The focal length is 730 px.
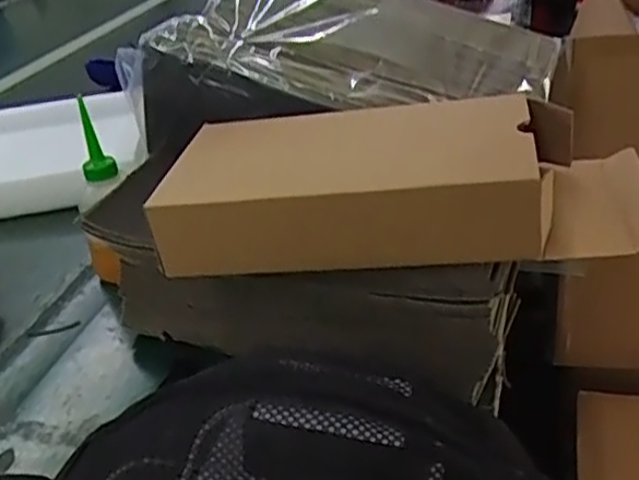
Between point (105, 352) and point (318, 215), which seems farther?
point (105, 352)

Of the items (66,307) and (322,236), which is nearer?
(322,236)

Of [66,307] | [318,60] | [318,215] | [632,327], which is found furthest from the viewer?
[632,327]

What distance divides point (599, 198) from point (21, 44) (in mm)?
1705

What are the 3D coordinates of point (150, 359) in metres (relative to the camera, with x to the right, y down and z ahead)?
(-0.138, 0.097, 0.598)

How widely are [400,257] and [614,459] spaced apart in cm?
72.4

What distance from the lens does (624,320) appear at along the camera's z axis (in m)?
1.003

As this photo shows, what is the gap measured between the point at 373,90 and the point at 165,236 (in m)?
0.211

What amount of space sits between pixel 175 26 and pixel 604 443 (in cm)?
79.6

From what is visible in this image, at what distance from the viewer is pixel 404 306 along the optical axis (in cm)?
49.3

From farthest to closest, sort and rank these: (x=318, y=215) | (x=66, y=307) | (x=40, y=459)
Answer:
1. (x=66, y=307)
2. (x=40, y=459)
3. (x=318, y=215)

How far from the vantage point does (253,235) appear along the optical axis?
44.5cm

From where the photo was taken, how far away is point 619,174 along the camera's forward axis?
0.480 m

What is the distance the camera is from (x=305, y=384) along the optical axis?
0.392m

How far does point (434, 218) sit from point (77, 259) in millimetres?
440

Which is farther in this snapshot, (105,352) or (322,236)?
(105,352)

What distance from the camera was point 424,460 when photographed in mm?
373

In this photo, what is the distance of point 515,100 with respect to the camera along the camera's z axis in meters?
0.468

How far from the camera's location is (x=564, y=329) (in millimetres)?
1050

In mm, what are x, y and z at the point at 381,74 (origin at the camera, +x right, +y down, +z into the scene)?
(50, -132, 585)

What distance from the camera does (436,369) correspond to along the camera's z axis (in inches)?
21.49

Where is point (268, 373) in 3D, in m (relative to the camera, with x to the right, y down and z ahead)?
(-0.028, 0.071, 0.391)

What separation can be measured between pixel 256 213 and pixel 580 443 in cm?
75.7
